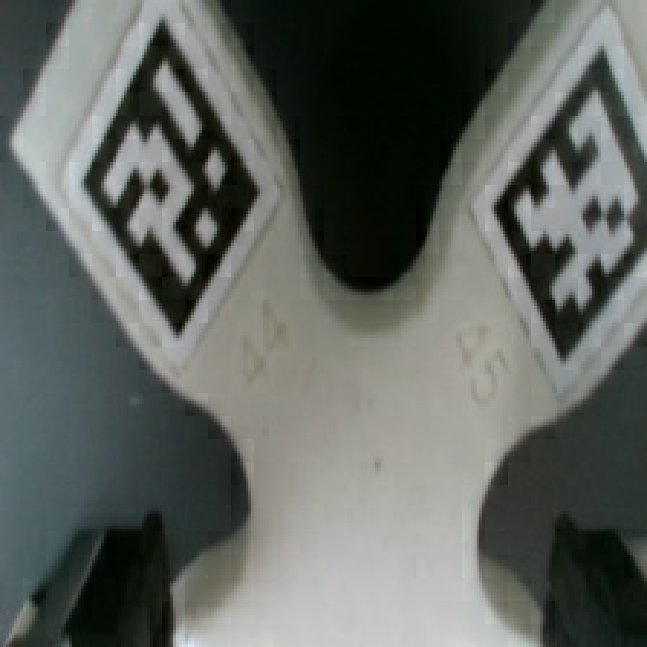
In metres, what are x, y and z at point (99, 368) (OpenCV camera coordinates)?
(-0.059, 0.007, 0.119)

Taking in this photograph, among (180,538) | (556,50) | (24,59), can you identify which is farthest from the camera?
(180,538)

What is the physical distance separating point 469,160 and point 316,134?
0.04 metres

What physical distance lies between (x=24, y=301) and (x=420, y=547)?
102 mm

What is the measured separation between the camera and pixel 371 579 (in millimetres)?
82

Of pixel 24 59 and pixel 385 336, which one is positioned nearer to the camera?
pixel 385 336

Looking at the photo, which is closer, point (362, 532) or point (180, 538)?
point (362, 532)

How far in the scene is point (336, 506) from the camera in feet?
0.26

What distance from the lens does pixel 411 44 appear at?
0.345ft

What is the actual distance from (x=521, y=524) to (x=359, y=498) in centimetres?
6.9

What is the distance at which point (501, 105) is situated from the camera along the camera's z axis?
73 mm

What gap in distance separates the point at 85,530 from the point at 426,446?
10.0cm

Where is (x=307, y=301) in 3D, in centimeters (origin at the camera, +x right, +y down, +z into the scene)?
(-0.3, -0.1, 7.3)

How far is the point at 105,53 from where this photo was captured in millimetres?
67

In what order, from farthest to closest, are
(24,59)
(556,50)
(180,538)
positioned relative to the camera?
(180,538), (24,59), (556,50)

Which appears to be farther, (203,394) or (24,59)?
(24,59)

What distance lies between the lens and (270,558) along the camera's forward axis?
8.2 centimetres

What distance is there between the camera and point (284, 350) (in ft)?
0.25

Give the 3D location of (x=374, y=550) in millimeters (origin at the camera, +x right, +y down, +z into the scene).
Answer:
(8, 23, 81)

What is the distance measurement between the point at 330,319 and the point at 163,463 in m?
0.07

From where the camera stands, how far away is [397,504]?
7.9 cm

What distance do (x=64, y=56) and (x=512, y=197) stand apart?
68 mm

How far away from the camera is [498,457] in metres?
0.08
